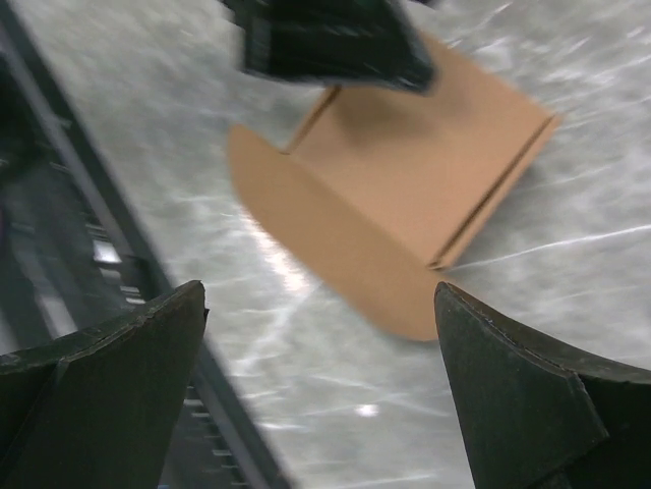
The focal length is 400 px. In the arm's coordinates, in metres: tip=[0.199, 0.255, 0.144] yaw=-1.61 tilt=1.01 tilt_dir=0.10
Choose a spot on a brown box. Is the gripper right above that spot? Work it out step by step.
Brown box: pixel (388, 180)
Going straight down, the gripper lands at: (359, 290)
Error right in the image ≈ 0.021 m
Error up in the image ≈ 0.060 m
Image right, in the arm's axes = (cos(yaw), sin(yaw)) = (cos(-1.61), sin(-1.61)) = (-0.039, -0.999)
Image up, in the arm's axes = (-sin(yaw), cos(yaw)) = (0.999, -0.039)
Move = error right · image right + error up · image up = 0.021 · (-0.039, -0.999) + 0.060 · (0.999, -0.039) = (0.059, -0.023) m
New position = tip + move = (0.199, 0.255) + (0.059, -0.023) = (0.258, 0.232) m
Distance to move = √(0.059² + (-0.023)²) = 0.063 m
Lined up (within 0.02 m)? 0.063 ≥ 0.02, so no
